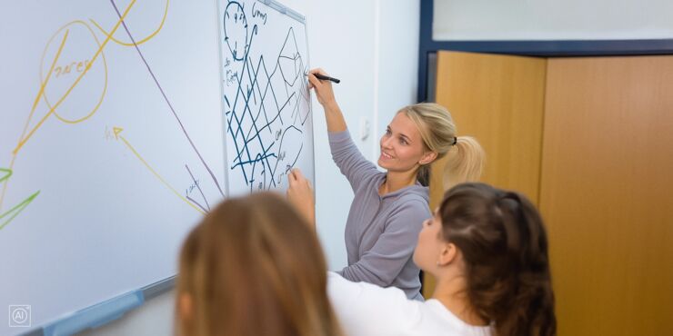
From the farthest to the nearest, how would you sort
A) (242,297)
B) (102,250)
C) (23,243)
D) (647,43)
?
1. (647,43)
2. (102,250)
3. (23,243)
4. (242,297)

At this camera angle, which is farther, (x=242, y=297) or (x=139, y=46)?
(x=139, y=46)

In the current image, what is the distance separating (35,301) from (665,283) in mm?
3289

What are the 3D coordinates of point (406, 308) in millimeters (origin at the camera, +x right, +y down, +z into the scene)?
(127, 253, 1008)

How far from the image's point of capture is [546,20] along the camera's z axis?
315 cm

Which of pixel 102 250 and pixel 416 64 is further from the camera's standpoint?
pixel 416 64

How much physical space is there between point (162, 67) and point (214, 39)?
0.67 ft

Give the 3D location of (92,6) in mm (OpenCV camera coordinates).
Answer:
(-407, -269, 933)

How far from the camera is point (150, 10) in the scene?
42.2 inches

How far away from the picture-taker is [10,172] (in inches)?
31.4

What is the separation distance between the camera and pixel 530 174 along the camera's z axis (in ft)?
10.9

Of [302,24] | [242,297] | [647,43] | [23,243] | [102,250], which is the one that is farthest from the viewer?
[647,43]

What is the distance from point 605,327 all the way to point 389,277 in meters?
2.45

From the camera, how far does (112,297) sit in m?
1.00

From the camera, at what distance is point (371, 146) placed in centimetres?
261

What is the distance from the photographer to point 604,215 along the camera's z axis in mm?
3215

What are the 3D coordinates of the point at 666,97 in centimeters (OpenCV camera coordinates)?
(183, -39, 310)

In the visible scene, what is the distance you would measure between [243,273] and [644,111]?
3130 mm

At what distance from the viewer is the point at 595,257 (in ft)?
10.7

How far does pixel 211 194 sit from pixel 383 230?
0.47 meters

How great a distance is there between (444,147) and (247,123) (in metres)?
0.57

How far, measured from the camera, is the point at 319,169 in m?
1.99

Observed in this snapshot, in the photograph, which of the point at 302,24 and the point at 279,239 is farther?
the point at 302,24
